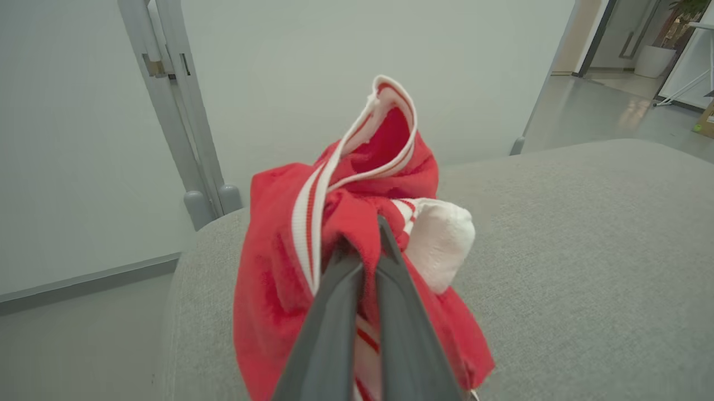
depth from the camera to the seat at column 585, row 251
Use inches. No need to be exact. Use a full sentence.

The distance between the lens and the seat at column 585, row 251 is 12 in.

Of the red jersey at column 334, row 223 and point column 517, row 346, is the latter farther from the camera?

yes

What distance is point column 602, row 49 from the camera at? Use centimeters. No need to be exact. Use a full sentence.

Point column 602, row 49 lies at roughly 309 cm from the camera.

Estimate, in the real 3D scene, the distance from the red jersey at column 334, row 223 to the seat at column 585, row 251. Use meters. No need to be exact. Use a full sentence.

Between the red jersey at column 334, row 223 and the seat at column 585, row 251, the distance is 0.34 m.

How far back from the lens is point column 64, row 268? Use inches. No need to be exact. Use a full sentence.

In this image, the depth of point column 64, row 268 is roughly 22 in.

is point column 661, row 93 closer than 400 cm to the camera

yes

